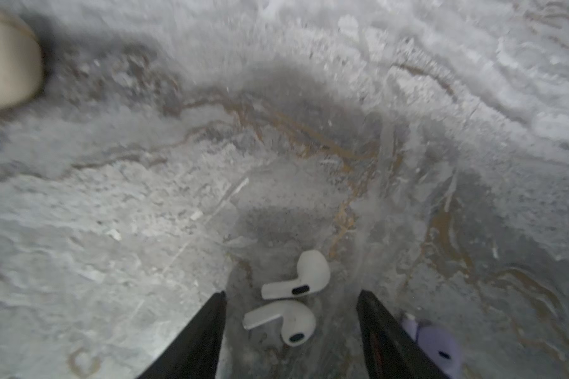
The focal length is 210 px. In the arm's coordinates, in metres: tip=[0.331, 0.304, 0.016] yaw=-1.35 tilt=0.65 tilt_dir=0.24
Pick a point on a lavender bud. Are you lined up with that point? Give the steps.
Lavender bud: pixel (436, 347)
Going straight down, the gripper lands at: (290, 302)
Offset right in the image ≈ 0.064 m
Offset up in the image ≈ -0.016 m
Image right, in the arm's axes = (cos(yaw), sin(yaw)) = (cos(-1.35), sin(-1.35)) = (0.219, -0.976)
Image up, in the arm's axes = (-sin(yaw), cos(yaw)) = (0.976, 0.219)
Move = offset right · image right + offset up · image up = 0.064 · (0.219, -0.976) + (-0.016) · (0.976, 0.219) = (-0.002, -0.066) m
New position = tip + move = (0.331, 0.304) + (-0.002, -0.066) = (0.329, 0.238) m
Distance to move = √((-0.002)² + (-0.066)²) = 0.066 m
Lined up (within 0.02 m)? 0.066 ≥ 0.02, so no
